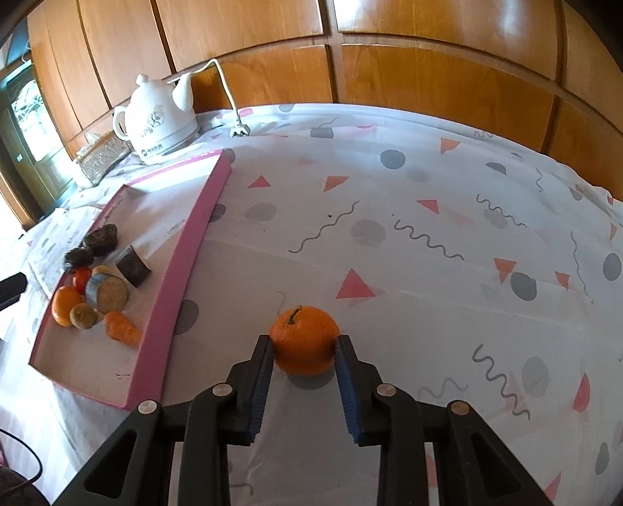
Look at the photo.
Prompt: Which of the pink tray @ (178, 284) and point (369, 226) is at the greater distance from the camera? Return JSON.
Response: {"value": "point (369, 226)"}

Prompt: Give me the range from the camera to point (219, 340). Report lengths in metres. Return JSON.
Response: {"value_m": 0.152}

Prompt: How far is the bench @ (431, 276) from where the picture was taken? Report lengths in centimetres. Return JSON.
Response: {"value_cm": 17.4}

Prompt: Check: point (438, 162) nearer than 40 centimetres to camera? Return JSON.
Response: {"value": true}

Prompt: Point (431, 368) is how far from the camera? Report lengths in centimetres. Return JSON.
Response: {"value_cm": 12.8}

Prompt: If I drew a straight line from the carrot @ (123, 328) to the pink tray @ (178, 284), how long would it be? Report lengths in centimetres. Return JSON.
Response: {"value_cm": 5.7}

